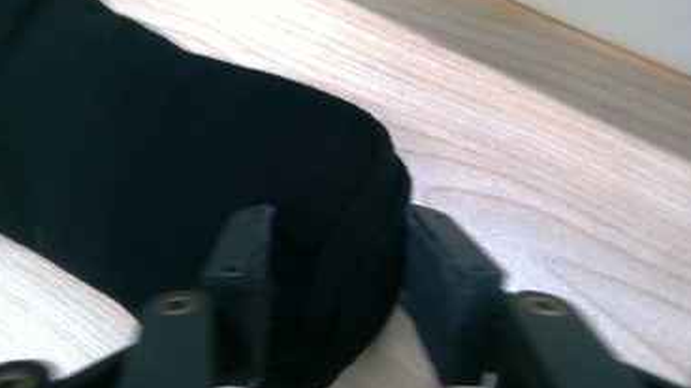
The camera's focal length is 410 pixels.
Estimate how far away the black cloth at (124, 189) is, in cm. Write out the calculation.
Physical size ~ 7.7 cm
Edges: (77, 275), (199, 56)
Size in the image = sqrt((199 - 77)**2 + (275 - 56)**2) = 251 px
Distance from the camera = focal length * physical size / size in the image = 410 * 7.7 / 251 = 12.6 cm
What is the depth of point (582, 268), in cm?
11.4
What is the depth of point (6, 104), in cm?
13.5
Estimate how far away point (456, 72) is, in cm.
13.1
